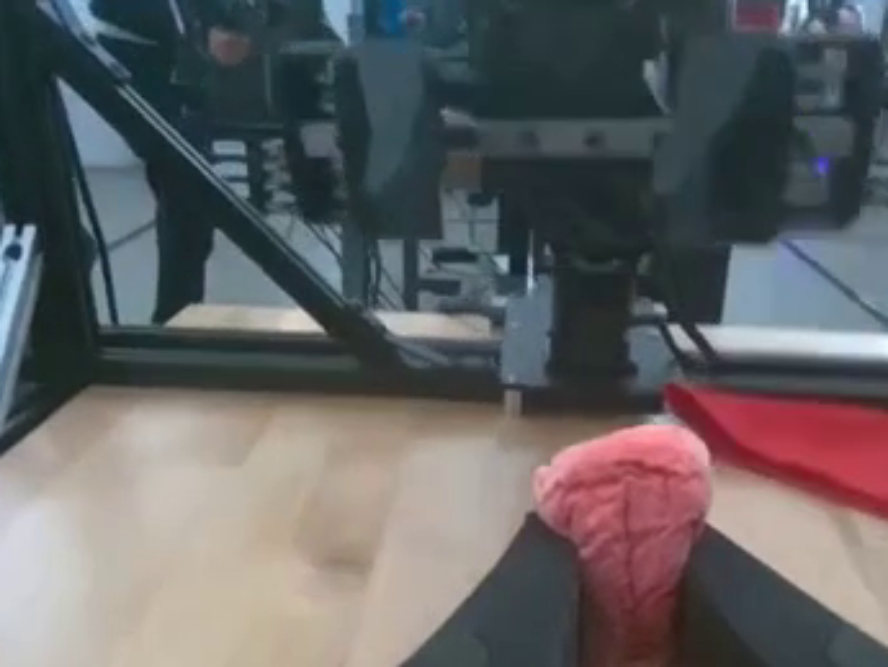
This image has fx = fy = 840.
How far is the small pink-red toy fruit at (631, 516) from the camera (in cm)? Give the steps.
Physical span ~ 2.8 cm
Endpoints: (610, 434), (668, 661)
Apparent span = sqrt((668 - 610)**2 + (661 - 434)**2) = 234 px
Depth = focal length * physical span / apparent span = 840 * 2.8 / 234 = 10.1 cm
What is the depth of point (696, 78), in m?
0.227
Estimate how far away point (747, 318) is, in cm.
331.1
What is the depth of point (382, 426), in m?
0.538
